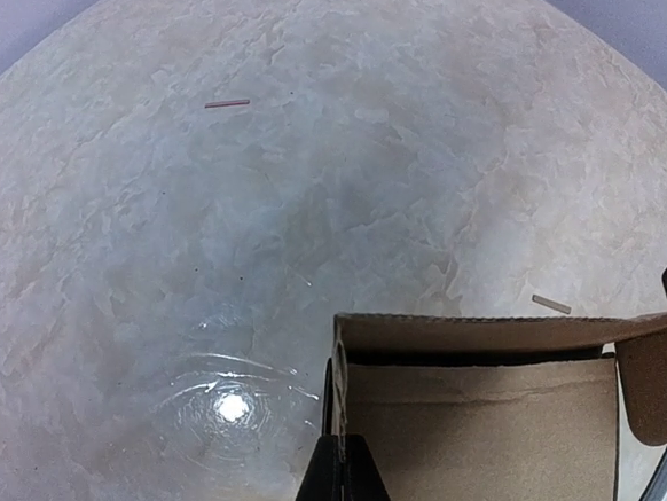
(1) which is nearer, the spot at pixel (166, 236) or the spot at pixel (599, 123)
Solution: the spot at pixel (166, 236)
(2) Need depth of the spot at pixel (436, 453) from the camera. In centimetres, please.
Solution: 11.1 cm
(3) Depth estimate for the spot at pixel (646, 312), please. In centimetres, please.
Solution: 23.7 cm
